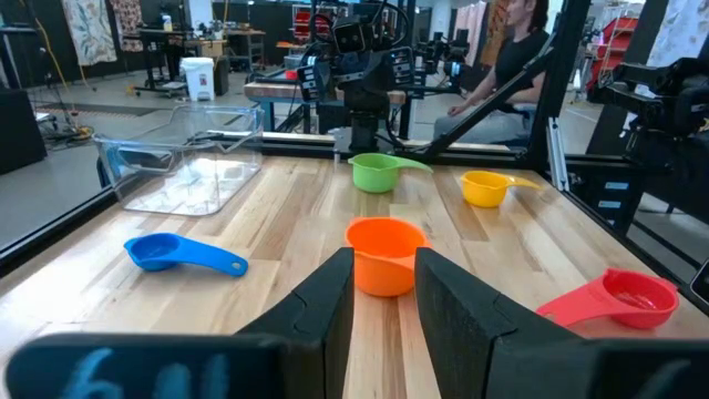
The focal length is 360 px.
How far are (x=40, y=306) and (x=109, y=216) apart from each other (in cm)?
18.1

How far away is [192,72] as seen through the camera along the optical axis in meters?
4.34

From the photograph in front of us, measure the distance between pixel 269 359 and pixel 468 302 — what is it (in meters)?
0.05

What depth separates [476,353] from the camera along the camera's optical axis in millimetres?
65

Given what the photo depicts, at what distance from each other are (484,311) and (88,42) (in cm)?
510.4

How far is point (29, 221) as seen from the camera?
2081 millimetres

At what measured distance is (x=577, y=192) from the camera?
0.77m

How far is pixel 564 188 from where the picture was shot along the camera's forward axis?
2.160 feet

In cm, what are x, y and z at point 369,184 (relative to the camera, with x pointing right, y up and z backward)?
(2.1, 3.0, -60.1)

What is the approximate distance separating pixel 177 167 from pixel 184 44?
4678mm

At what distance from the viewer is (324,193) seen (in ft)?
1.98

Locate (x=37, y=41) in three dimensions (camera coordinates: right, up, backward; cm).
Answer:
(-325.7, 163.9, -362.4)

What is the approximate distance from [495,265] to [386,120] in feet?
1.32

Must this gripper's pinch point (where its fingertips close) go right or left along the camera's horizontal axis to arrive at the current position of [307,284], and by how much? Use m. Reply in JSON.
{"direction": "left", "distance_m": 0.021}

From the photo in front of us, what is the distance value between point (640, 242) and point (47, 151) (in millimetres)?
4743

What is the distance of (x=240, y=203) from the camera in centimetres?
55.1

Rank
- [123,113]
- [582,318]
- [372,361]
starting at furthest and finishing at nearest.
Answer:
[123,113] → [582,318] → [372,361]

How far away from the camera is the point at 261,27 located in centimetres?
452.6

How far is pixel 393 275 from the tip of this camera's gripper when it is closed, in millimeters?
248

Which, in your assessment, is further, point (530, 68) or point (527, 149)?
point (527, 149)

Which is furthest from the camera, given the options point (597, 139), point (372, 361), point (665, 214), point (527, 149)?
point (597, 139)

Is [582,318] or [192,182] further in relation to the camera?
[192,182]

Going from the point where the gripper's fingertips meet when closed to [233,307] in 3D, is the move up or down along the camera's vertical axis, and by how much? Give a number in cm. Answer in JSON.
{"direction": "down", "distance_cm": 8.3}

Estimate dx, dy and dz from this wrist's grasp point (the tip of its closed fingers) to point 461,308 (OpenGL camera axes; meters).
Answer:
(0.011, -0.002, 0.039)

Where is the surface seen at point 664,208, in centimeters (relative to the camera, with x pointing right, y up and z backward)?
(248.6, -5.2, -287.1)

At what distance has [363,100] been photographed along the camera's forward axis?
0.69 metres
